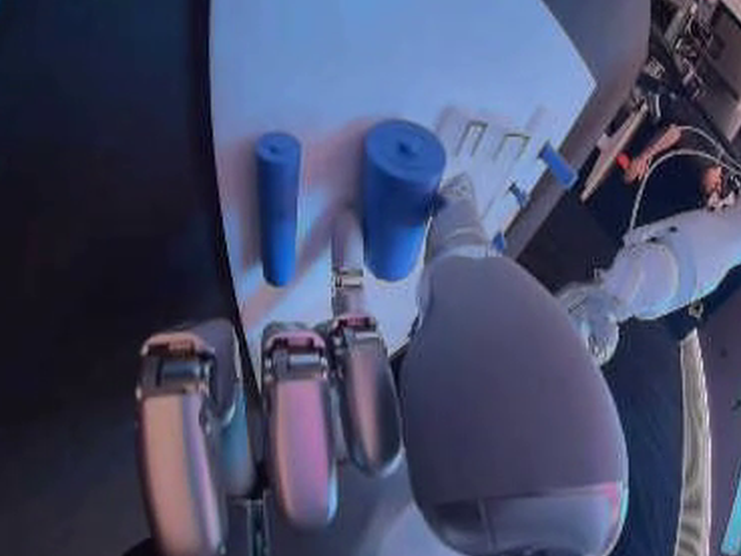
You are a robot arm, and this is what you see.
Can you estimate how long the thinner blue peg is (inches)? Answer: 1.9
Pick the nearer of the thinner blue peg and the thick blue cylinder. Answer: thinner blue peg
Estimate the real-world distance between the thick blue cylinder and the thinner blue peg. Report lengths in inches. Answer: 1.8
